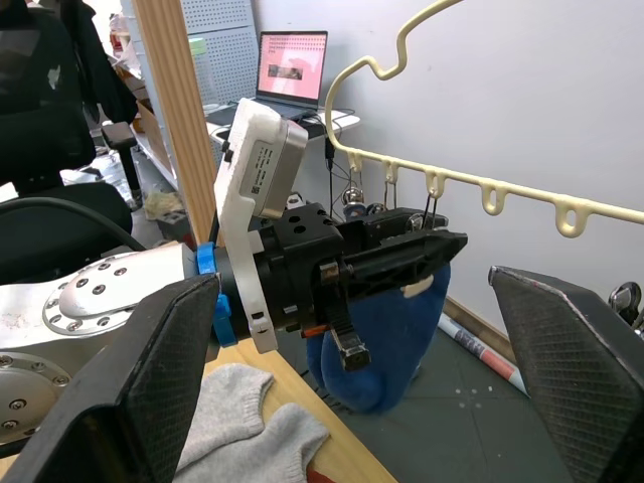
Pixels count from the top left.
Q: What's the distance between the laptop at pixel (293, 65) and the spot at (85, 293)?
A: ~133.4 centimeters
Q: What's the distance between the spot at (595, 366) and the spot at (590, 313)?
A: ~1.0 centimeters
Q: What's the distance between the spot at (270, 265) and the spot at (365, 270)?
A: ~4.8 centimeters
